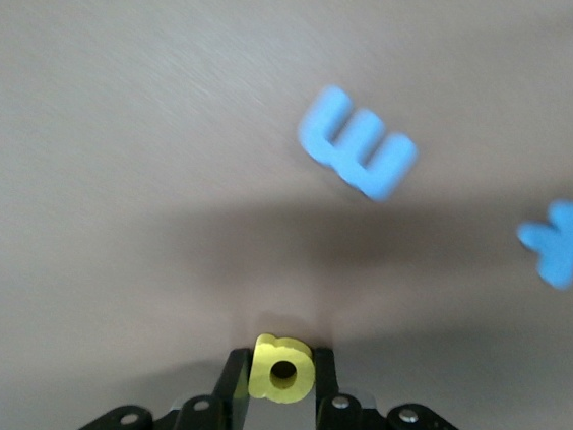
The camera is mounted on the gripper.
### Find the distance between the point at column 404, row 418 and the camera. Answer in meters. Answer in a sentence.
From the viewpoint of this photo, the point at column 404, row 418 is 0.105 m away.

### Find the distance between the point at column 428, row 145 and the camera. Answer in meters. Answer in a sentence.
From the viewpoint of this photo, the point at column 428, row 145 is 0.140 m away.

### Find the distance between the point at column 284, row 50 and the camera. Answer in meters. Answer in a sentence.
From the viewpoint of this photo, the point at column 284, row 50 is 0.137 m away.

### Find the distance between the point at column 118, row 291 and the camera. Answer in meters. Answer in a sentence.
From the viewpoint of this photo, the point at column 118, row 291 is 0.154 m away.

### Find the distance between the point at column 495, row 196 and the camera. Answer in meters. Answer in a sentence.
From the viewpoint of this photo, the point at column 495, row 196 is 0.141 m away.

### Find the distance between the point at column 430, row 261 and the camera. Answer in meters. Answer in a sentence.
From the viewpoint of this photo, the point at column 430, row 261 is 0.146 m away.

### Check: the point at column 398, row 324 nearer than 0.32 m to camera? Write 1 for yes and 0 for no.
1

